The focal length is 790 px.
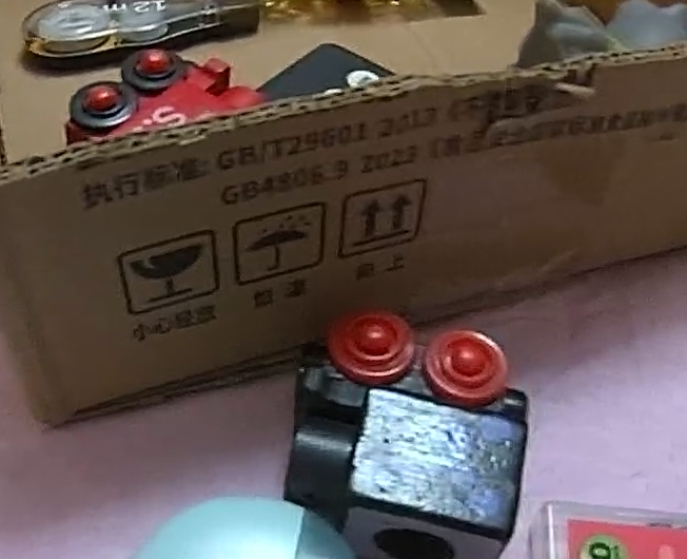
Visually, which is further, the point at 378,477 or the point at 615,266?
the point at 615,266

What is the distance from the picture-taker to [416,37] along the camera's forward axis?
11.72 inches

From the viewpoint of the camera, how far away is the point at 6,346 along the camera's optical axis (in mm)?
155

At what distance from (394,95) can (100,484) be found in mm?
108

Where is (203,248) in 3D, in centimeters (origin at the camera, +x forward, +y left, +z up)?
(15.8, 2.8, 0.7)

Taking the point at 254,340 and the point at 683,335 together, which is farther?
the point at 683,335

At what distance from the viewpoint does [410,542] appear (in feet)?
0.504

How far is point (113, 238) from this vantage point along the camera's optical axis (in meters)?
0.146

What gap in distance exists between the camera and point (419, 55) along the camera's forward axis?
0.945 feet

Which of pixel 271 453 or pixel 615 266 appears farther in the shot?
pixel 615 266

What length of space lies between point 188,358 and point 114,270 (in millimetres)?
36

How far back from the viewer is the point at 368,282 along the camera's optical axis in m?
0.189

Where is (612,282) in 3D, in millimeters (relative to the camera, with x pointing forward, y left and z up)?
(231, -82, 2)

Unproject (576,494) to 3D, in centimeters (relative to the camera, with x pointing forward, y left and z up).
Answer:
(18.0, -5.8, -5.0)

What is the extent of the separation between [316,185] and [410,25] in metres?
0.171

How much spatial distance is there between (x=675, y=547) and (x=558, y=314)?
78 millimetres

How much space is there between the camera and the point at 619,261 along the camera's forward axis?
0.748ft

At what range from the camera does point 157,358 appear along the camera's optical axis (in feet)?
0.579

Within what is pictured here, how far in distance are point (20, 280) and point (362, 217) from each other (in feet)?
0.240

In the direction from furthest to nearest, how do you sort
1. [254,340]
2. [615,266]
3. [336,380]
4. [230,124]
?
[615,266] → [254,340] → [336,380] → [230,124]

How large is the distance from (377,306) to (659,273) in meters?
0.100

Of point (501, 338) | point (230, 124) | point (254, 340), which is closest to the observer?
point (230, 124)

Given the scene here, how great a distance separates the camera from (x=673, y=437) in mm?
195
